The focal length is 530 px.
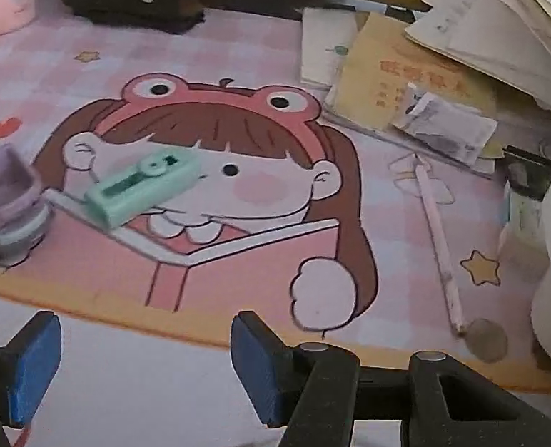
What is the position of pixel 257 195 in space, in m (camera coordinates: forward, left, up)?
(0.300, 0.010, 0.016)

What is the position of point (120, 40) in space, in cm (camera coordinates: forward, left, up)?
(41.9, 12.7, 15.6)

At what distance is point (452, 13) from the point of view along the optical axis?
1.459 feet

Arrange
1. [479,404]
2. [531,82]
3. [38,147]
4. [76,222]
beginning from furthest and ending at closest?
[531,82]
[38,147]
[76,222]
[479,404]

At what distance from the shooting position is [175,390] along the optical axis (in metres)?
0.21

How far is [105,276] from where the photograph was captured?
245 millimetres

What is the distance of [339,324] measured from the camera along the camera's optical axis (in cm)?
24.5

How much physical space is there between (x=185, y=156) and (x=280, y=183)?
0.06 metres

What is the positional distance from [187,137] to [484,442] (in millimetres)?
289

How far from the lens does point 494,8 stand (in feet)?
1.36

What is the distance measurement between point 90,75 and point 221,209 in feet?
0.56

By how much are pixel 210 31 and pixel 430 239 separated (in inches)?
10.82

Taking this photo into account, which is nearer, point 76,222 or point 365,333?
point 365,333

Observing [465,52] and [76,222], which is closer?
[76,222]

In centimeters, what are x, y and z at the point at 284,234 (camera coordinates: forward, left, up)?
(28.1, -0.5, -0.6)

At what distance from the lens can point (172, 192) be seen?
0.942 ft

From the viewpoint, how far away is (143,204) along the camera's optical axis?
0.27 meters

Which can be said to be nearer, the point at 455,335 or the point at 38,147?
the point at 455,335

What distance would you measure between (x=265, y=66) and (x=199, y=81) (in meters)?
0.06

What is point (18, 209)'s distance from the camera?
222 mm

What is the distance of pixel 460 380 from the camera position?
0.09m

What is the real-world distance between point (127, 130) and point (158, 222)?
0.09 m

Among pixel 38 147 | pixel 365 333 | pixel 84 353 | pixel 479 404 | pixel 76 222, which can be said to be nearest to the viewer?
pixel 479 404
